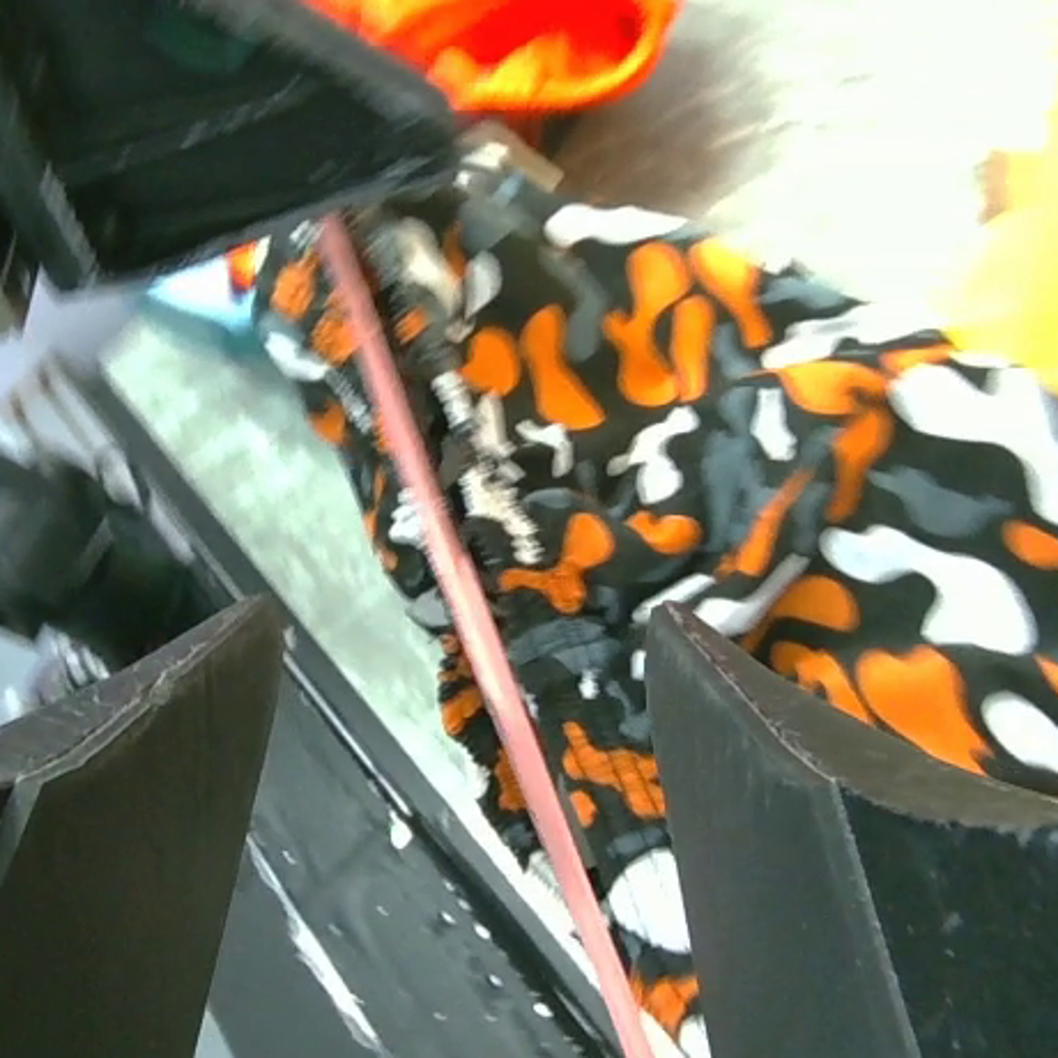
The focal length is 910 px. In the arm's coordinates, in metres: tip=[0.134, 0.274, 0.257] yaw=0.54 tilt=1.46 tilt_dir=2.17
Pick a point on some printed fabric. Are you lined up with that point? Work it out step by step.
Printed fabric: at (755, 447)
Where the gripper would land, going straight down: (768, 878)
Error right in the picture ≈ 0.039 m
Error up in the picture ≈ 0.099 m
Picture right, in the arm's axes = (cos(yaw), sin(yaw)) = (cos(0.54), sin(0.54)) = (0.858, 0.514)
Picture up, in the arm's axes = (-sin(yaw), cos(yaw)) = (-0.514, 0.858)
Move = error right * picture right + error up * picture up = 0.039 * (0.858, 0.514) + 0.099 * (-0.514, 0.858) = (-0.017, 0.105) m
Target = tip + move = (0.134, 0.274) + (-0.017, 0.105) = (0.117, 0.379) m
Length of the move = sqrt((-0.017)^2 + 0.105^2) = 0.106 m
Lined up (within 0.02 m)? 0.106 >= 0.02, so no
